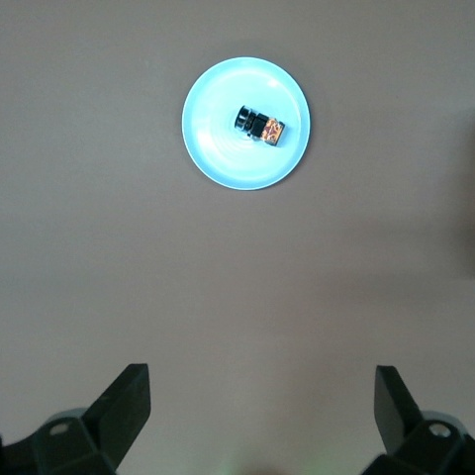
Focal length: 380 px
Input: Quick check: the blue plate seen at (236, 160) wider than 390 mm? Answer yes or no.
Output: no
